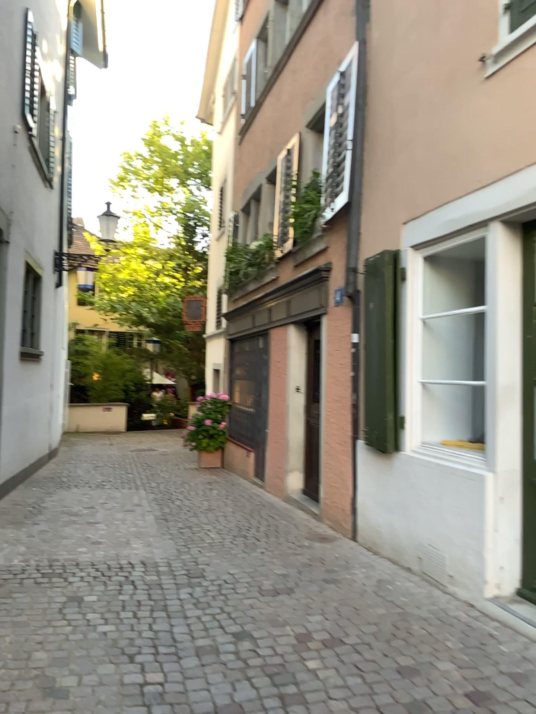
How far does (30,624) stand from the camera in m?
3.16

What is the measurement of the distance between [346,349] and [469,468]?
1.63 meters

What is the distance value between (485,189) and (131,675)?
3.20 metres

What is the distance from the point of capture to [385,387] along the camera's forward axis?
4.58 meters

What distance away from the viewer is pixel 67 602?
137 inches

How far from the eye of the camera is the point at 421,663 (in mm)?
2783

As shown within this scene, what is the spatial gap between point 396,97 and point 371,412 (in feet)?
8.07

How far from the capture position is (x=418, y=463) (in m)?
4.13

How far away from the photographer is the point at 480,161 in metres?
3.61

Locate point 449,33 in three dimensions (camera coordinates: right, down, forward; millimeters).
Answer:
(1227, -2124, 3988)

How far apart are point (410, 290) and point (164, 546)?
2772 millimetres

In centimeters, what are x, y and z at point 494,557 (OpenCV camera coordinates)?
(133, 122, 348)

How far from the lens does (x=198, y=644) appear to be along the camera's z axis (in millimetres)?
2980

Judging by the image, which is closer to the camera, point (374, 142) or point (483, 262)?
point (483, 262)

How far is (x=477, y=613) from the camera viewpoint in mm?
3348

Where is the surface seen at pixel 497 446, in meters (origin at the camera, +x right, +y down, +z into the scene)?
(1.35, 0.57, 3.47)

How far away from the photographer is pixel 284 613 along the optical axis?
11.1 ft

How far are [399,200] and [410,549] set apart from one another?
8.32 ft

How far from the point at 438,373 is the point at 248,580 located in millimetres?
2018

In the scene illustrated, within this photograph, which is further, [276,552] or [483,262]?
[276,552]
